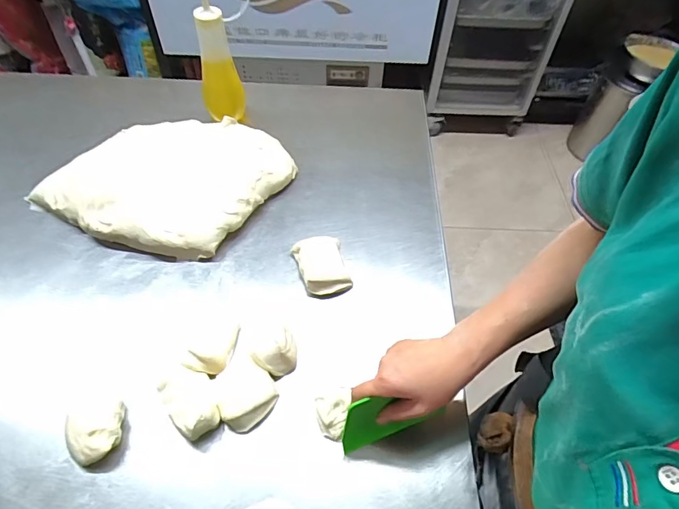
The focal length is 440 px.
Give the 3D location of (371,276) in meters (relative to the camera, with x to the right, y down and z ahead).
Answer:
(0.047, 0.031, 0.646)

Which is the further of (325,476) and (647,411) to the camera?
(325,476)

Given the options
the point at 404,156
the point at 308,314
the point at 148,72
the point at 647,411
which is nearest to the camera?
the point at 647,411

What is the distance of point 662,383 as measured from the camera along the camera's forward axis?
0.669 feet

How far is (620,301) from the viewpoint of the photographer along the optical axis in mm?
220

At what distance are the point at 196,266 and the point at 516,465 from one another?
0.488 m

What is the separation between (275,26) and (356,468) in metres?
2.012

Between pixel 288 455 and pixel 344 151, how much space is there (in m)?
0.532

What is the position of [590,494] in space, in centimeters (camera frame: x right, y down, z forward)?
(12.9, 12.3, 22.7)

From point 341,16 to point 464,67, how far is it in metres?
0.582

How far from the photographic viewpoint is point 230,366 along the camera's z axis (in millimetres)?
545

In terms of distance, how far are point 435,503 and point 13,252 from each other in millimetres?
702

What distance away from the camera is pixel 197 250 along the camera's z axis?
25.84 inches

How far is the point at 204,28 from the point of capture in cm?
75.1

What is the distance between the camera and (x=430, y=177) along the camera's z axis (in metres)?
0.792

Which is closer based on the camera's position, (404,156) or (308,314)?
(308,314)

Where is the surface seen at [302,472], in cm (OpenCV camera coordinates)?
(-4.0, 24.0, 48.5)

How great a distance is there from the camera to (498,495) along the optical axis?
410 mm

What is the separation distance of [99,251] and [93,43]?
2098mm

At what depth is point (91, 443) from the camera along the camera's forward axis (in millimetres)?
474

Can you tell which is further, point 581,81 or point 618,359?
point 581,81

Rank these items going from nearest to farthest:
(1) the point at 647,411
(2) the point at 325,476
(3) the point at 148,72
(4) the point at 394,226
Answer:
1. (1) the point at 647,411
2. (2) the point at 325,476
3. (4) the point at 394,226
4. (3) the point at 148,72

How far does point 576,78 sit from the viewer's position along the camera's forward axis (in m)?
2.081
